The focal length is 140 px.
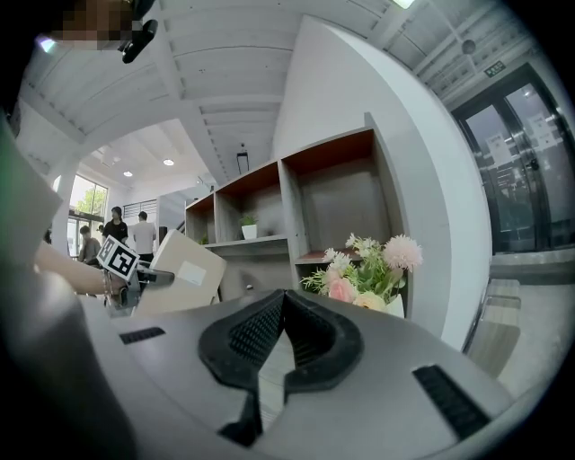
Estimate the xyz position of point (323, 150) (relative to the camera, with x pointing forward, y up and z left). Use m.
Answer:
(0.324, 0.195, -0.096)

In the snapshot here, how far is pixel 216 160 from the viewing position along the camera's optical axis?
248.3 centimetres

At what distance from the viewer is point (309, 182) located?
17.61 inches

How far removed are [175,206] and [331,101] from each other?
4.29m

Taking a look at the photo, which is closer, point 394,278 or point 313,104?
point 394,278

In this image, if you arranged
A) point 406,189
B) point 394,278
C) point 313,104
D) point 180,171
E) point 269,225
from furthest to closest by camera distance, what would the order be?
point 180,171
point 313,104
point 269,225
point 406,189
point 394,278

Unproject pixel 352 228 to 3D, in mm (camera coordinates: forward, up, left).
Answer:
(381, -12, -195)

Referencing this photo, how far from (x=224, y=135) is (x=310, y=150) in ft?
7.86

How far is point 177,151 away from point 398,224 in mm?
4639

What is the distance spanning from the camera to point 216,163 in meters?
2.58

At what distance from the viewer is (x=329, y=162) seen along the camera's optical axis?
382 millimetres

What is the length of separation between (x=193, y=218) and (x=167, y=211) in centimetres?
329.4

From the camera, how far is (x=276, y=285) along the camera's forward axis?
19.76 inches

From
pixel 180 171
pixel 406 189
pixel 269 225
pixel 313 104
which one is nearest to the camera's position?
pixel 406 189

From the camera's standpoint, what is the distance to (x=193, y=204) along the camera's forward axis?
1.931 ft

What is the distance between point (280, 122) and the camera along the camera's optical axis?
1569mm

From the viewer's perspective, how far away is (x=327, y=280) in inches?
9.05

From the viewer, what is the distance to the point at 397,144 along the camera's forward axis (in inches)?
11.37

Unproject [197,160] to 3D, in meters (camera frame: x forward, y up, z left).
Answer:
(3.497, 1.980, 2.777)

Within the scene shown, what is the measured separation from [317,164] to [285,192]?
0.15 meters

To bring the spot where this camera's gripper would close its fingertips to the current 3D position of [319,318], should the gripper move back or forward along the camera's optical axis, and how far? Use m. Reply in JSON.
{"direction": "back", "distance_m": 0.039}

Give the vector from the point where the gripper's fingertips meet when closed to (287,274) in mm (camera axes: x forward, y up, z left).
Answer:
(370, -130, -9)

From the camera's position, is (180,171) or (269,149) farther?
(180,171)

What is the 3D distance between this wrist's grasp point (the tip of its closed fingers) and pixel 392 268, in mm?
183

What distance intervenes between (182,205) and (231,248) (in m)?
4.24

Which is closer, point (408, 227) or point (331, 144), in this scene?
point (408, 227)

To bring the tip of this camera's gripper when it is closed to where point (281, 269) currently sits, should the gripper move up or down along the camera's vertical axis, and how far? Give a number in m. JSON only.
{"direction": "down", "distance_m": 0.114}
